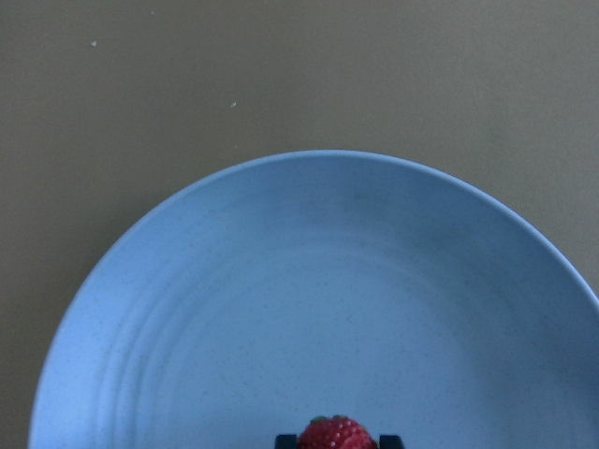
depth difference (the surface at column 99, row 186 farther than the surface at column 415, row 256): 0.032m.
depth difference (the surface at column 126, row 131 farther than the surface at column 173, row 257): 0.030m.
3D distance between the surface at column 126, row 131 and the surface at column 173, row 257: 0.076m.
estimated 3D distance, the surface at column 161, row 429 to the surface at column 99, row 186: 0.118m.
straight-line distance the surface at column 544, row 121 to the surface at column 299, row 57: 0.117m.
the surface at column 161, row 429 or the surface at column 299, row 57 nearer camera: The surface at column 161, row 429.
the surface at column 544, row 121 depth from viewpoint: 0.194m.
